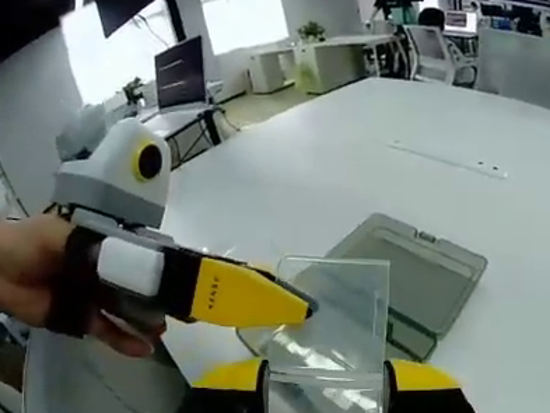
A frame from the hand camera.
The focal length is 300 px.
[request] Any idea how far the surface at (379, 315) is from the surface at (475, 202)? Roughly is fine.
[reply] 39 centimeters
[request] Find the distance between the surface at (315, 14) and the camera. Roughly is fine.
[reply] 470 centimeters
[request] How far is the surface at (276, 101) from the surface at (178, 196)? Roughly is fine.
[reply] 364 centimeters
